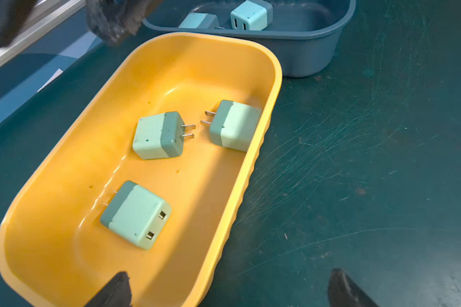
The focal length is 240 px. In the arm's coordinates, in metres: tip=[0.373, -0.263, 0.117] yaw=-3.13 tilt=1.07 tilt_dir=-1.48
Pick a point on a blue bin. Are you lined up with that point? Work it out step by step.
Blue bin: pixel (316, 54)
Going straight down, the gripper lands at: (251, 286)
Offset right in the picture ≈ 0.081 m
Offset up in the picture ≈ 0.187 m
Picture right, in the arm's axes = (cos(yaw), sin(yaw)) = (cos(-3.13), sin(-3.13)) = (-1.000, -0.012)
Picture up, in the arm's axes = (-sin(yaw), cos(yaw)) = (0.012, -1.000)
Move = offset right · picture right + offset up · picture up = 0.081 · (-1.000, -0.012) + 0.187 · (0.012, -1.000) = (-0.079, -0.188) m
New position = tip + move = (0.373, -0.263) + (-0.079, -0.188) = (0.294, -0.451) m
Length of the move = √((-0.079)² + (-0.188)²) = 0.204 m
Lined up (within 0.02 m)? 0.204 ≥ 0.02, so no
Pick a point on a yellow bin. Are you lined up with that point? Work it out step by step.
Yellow bin: pixel (194, 66)
Going straight down, the gripper lands at: (251, 286)
Offset right in the picture ≈ -0.050 m
Offset up in the picture ≈ 0.199 m
Picture right, in the arm's axes = (cos(yaw), sin(yaw)) = (cos(-3.13), sin(-3.13)) = (-1.000, -0.012)
Picture up, in the arm's axes = (-sin(yaw), cos(yaw)) = (0.012, -1.000)
Move = offset right · picture right + offset up · picture up = -0.050 · (-1.000, -0.012) + 0.199 · (0.012, -1.000) = (0.052, -0.198) m
New position = tip + move = (0.373, -0.263) + (0.052, -0.198) = (0.425, -0.461) m
Length of the move = √(0.052² + (-0.198)²) = 0.205 m
Lined up (within 0.02 m)? 0.205 ≥ 0.02, so no
